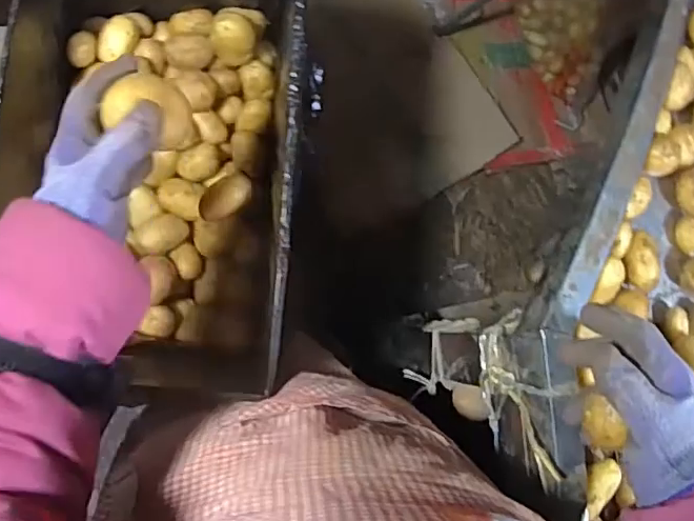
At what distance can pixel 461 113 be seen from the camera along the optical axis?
1222mm

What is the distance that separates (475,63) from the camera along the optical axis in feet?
3.999

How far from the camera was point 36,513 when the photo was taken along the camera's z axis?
256 millimetres

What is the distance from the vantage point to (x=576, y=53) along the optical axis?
120.1cm

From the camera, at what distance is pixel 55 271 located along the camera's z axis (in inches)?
12.43

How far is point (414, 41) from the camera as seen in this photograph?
119.6cm

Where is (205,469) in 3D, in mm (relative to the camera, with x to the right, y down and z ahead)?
(-85, 132, 383)

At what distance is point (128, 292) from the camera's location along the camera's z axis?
0.348 meters

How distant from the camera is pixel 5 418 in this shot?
0.275m

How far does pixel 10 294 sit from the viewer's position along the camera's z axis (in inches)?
11.84
